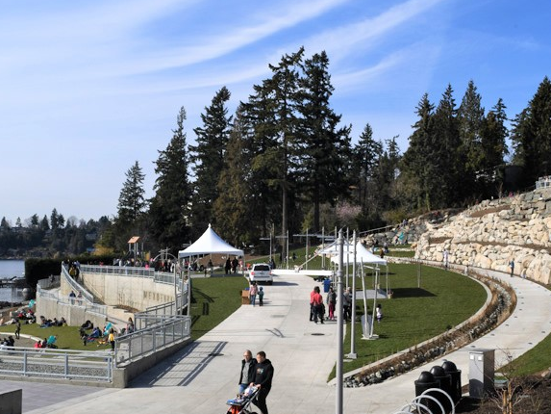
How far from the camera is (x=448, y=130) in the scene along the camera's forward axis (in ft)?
250

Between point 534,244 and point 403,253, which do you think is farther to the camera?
point 403,253

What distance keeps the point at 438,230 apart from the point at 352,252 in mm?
38837

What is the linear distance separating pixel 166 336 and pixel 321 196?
51092 mm

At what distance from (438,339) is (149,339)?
30.4ft

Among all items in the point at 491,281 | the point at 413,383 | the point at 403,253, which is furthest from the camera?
the point at 403,253

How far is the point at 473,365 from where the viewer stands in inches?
543

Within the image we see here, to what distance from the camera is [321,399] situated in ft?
52.2

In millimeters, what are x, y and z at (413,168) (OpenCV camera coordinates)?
(15791, -4442, 75690)

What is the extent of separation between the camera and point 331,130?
71.5 metres

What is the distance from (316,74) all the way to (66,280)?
32.6 metres

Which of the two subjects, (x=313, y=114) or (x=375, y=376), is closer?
(x=375, y=376)

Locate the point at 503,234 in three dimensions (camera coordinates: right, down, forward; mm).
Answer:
(17079, 2053, 49655)

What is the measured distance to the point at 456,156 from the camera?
246 ft

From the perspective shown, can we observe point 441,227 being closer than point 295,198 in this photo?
Yes

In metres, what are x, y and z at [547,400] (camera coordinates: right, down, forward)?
(5.07, 3.59, 12.31)

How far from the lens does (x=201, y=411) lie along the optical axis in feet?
48.7

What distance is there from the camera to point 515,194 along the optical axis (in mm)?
62989

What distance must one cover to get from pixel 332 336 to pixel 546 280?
15.6 m

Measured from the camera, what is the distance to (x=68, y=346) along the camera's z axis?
118 ft

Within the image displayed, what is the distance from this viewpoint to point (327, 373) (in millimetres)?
18826

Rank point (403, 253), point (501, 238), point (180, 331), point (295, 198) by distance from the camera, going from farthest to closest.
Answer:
point (295, 198), point (403, 253), point (501, 238), point (180, 331)

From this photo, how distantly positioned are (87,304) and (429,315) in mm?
25693
